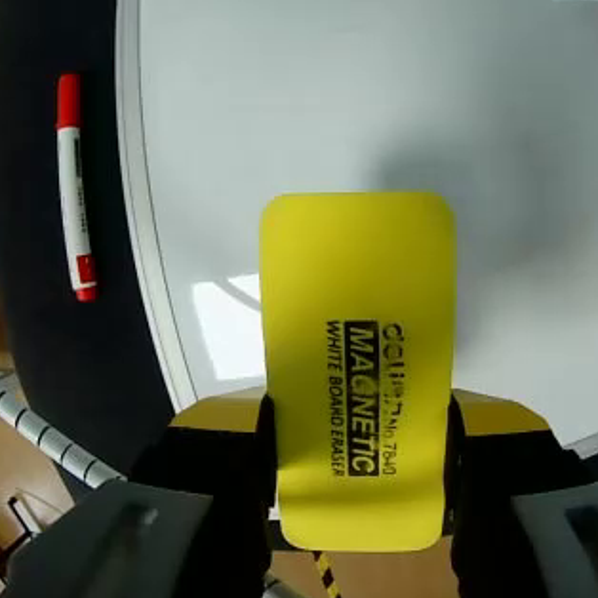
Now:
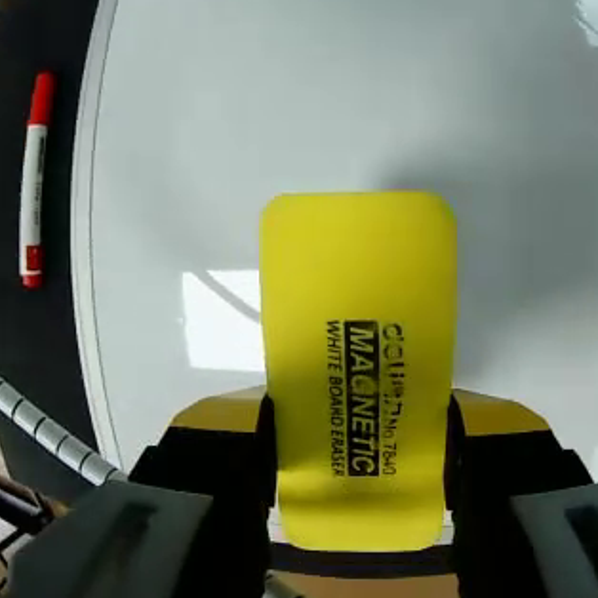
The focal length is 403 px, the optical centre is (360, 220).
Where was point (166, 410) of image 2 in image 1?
hidden
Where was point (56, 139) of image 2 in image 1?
[91, 140]
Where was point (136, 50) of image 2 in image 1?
[174, 35]
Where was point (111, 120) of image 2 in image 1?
[160, 107]
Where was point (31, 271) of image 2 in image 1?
[85, 283]
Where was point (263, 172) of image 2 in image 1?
[340, 129]
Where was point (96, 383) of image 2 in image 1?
[180, 388]
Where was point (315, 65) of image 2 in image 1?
[370, 25]
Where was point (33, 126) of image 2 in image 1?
[63, 129]
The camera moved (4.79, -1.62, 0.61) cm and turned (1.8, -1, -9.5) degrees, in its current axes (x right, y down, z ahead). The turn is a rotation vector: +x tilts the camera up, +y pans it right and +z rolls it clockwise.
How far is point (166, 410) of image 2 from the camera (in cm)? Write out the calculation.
Match in image 1: hidden, so can't triangulate
Depth by eye ≈ 19.2 cm
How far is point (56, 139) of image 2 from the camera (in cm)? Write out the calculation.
Match in image 1: (91, 140)
Lens distortion: too large to triangulate
Depth by eye ≈ 20.5 cm
